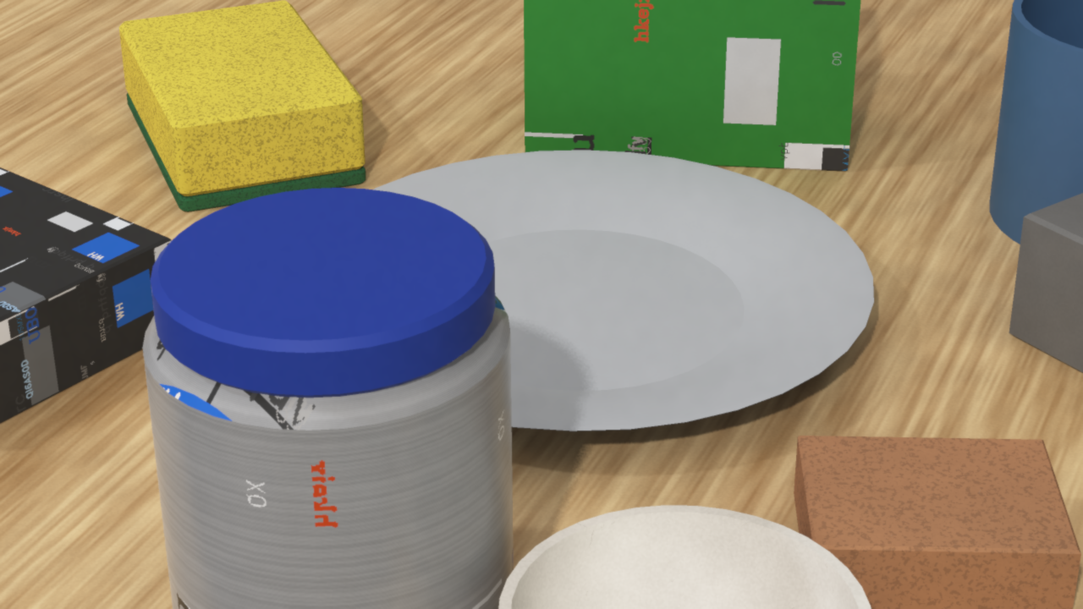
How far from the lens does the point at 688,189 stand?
2.408 ft

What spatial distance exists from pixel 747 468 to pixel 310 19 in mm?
403

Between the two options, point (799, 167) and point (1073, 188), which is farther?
point (799, 167)

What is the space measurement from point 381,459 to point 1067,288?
0.274 meters

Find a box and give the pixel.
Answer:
(940,520)

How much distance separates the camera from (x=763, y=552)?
0.511m

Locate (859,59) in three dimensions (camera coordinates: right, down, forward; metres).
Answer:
(0.138, -0.106, 0.875)

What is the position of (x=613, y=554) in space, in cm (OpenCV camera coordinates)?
(1.8, 6.4, 51.5)

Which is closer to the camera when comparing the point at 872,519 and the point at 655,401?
the point at 872,519

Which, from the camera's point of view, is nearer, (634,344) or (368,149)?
(634,344)

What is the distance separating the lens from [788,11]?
0.747 m

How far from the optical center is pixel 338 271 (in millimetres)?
474

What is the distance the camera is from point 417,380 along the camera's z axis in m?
0.460

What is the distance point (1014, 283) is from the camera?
697 millimetres

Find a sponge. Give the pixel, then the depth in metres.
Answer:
[241, 104], 0.744 metres

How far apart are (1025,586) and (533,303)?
8.25 inches

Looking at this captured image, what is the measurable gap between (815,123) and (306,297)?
349 millimetres

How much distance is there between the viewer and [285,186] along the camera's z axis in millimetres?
756

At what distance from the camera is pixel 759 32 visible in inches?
29.60
